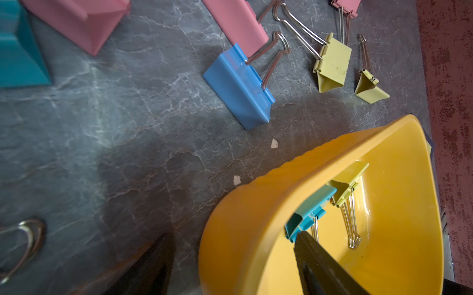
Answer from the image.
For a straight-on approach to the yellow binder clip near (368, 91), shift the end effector 19 centimetres to the right and 5 centimetres up.
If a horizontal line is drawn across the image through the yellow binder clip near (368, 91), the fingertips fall below it.
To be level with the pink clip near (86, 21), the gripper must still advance 2 centimetres.
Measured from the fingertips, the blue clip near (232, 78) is 9 centimetres away.
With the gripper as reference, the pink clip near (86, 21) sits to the left.
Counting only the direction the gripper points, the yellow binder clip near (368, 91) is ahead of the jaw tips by 18 centimetres.
